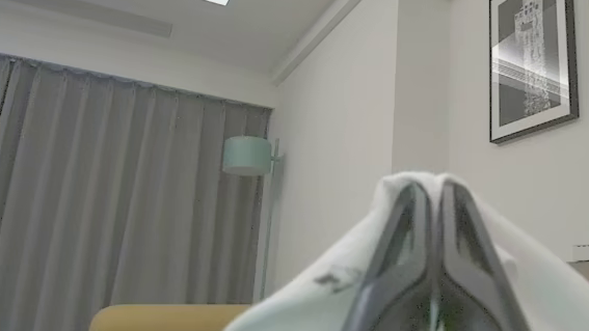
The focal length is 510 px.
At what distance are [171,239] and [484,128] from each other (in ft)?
7.99

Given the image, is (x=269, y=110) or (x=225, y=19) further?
(x=269, y=110)

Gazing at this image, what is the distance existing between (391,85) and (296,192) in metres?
1.20

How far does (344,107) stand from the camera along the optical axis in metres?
2.58

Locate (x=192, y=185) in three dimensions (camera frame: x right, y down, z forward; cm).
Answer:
(-67.0, 13.6, 378.7)

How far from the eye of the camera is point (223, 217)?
3810 mm

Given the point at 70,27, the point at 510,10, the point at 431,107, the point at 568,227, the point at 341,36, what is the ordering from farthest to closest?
1. the point at 70,27
2. the point at 341,36
3. the point at 431,107
4. the point at 510,10
5. the point at 568,227

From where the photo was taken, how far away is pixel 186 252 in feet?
12.12

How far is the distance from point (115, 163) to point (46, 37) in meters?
0.89

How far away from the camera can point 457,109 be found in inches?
81.54

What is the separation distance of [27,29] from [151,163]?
1.09 metres

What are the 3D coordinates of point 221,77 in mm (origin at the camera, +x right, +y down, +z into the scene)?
(-501, -640, 3925)

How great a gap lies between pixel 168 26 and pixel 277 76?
761 millimetres

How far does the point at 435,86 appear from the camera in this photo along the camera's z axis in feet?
7.04

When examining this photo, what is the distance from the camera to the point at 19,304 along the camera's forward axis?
334.4 cm

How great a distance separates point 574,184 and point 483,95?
61.8 centimetres

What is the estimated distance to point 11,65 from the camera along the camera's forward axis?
3.59 meters

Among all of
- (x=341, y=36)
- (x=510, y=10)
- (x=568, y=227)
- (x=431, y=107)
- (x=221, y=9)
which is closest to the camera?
(x=568, y=227)

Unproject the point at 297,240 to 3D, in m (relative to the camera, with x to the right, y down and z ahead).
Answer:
(0.025, 0.426, 2.980)

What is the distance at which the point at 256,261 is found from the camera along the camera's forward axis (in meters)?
3.82

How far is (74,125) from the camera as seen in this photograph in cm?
363.1

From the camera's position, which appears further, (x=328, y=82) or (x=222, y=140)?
(x=222, y=140)

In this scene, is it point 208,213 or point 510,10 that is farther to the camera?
point 208,213
